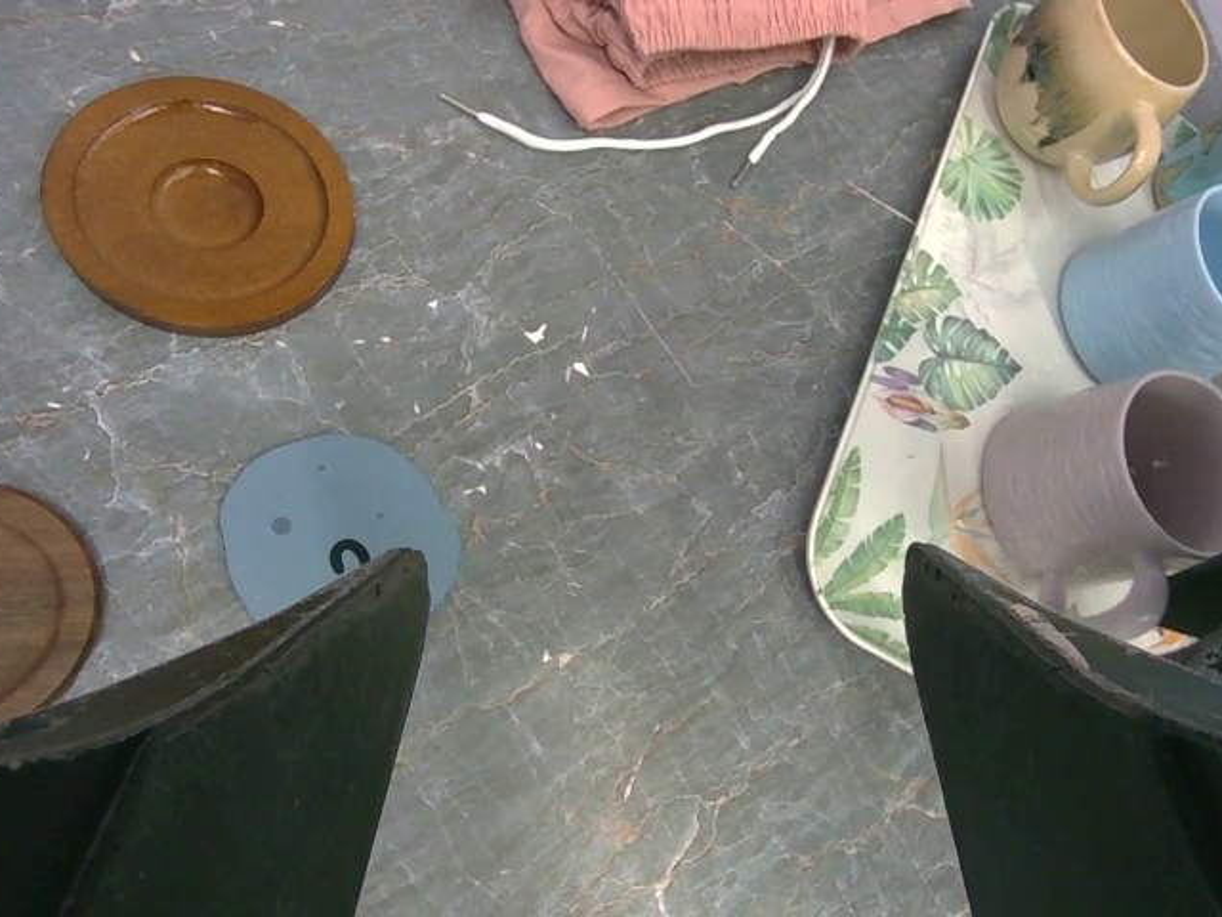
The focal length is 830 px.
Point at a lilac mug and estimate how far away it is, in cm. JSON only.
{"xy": [1116, 467], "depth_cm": 36.5}
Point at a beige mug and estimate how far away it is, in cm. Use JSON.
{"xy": [1106, 62], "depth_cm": 43.5}
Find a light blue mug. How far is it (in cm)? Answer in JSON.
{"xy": [1190, 295], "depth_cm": 41.8}
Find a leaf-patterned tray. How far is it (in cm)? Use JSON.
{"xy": [970, 352], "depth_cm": 45.6}
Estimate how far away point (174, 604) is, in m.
0.296
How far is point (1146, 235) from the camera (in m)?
0.443
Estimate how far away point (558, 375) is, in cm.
37.1
